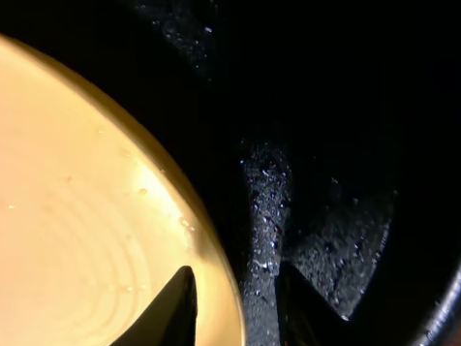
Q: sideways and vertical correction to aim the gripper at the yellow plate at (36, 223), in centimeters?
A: Left 6.5 cm, up 1.2 cm
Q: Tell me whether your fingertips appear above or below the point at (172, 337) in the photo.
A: Above
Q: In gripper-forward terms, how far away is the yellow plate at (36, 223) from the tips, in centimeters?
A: About 1.7 cm
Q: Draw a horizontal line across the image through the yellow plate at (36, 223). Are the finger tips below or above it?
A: Below
